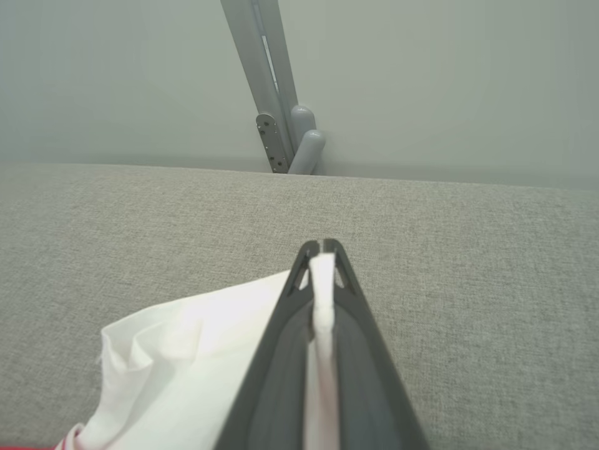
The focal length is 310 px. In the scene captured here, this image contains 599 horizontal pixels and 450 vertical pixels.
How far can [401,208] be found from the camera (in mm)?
204

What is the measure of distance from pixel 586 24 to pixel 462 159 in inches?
7.81

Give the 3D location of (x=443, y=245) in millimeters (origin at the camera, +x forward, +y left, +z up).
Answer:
(176, -84, -12)

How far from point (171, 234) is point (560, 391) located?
223 millimetres

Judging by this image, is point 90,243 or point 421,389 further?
point 90,243

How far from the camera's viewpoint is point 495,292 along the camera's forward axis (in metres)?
0.15

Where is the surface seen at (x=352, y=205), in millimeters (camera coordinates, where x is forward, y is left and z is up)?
(211, -37, 13)

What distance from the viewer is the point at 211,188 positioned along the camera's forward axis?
0.24 meters

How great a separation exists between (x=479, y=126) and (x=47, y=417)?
0.49m

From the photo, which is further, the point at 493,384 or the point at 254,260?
the point at 254,260

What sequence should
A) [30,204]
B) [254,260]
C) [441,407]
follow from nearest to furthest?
1. [441,407]
2. [254,260]
3. [30,204]

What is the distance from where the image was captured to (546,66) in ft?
1.03

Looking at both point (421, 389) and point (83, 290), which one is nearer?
point (421, 389)

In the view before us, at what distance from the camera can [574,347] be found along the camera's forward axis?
5.07 inches

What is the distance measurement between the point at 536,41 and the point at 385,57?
0.512 ft

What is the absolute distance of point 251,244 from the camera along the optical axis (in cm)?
19.3

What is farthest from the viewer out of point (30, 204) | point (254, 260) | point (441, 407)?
point (30, 204)

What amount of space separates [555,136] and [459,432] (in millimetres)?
416

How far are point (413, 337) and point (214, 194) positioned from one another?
6.60 inches

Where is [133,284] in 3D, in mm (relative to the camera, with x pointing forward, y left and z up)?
(186, 100, -36)

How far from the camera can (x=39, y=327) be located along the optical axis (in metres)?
0.18

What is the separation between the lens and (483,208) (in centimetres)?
19.2

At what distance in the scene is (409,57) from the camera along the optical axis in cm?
35.4
